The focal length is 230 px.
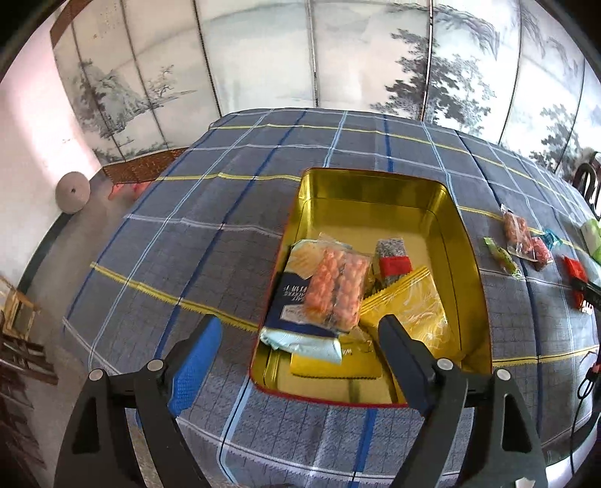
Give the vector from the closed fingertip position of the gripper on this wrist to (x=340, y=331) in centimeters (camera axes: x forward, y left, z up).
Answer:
(0.9, -2.6, -1.4)

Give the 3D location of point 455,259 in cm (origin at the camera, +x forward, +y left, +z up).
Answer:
(20.2, -16.4, -0.5)

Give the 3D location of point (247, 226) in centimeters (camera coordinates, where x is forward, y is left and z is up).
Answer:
(27.8, 6.4, 3.6)

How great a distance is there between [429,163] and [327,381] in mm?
383

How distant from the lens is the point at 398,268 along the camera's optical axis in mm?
183

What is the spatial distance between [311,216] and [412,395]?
9.20 inches

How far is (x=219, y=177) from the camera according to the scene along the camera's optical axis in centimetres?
35.5

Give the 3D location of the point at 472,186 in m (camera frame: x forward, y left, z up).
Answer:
(0.303, -0.298, 0.118)

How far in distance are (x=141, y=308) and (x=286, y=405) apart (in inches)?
7.54

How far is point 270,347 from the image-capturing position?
0.571ft

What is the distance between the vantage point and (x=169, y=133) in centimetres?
113.2

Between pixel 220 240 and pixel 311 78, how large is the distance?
95.8 cm

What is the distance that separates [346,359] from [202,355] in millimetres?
118

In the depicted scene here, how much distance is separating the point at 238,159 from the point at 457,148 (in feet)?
1.54

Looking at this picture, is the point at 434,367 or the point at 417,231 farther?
the point at 417,231

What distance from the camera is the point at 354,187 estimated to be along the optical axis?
27.0 centimetres

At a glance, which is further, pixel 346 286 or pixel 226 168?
pixel 226 168

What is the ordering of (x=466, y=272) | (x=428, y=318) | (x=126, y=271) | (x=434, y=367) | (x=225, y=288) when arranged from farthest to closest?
(x=126, y=271) → (x=225, y=288) → (x=466, y=272) → (x=428, y=318) → (x=434, y=367)

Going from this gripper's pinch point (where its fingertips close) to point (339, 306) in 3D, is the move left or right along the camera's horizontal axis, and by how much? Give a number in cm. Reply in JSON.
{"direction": "right", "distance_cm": 2.6}

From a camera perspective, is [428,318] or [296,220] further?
[296,220]

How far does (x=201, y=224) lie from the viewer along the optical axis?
289mm

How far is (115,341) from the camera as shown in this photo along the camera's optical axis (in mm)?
192

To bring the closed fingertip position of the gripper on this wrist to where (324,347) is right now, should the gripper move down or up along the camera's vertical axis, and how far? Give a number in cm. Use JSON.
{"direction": "down", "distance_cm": 2.8}

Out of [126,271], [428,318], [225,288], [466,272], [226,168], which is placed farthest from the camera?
[226,168]

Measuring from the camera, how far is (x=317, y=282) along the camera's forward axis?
0.536 ft

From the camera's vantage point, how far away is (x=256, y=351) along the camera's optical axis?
0.463ft

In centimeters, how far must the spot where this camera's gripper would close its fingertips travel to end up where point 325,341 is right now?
3.7
